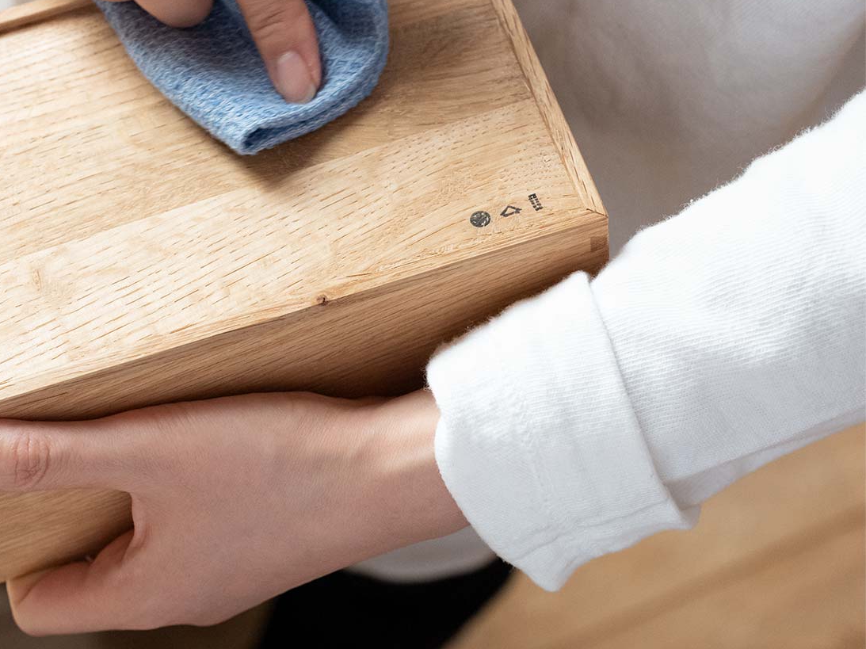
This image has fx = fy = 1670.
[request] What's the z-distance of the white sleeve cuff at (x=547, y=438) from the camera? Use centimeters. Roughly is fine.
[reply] About 52 cm from the camera.
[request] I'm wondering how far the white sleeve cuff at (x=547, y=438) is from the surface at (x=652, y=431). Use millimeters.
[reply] Close to 33 mm.
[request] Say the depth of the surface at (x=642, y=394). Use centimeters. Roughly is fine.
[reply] Roughly 52 cm.
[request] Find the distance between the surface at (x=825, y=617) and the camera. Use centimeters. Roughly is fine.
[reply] Roughly 108 cm.
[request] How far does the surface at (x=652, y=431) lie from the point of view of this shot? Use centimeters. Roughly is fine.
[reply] Close to 52 cm.
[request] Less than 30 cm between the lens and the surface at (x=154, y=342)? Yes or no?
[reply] No.
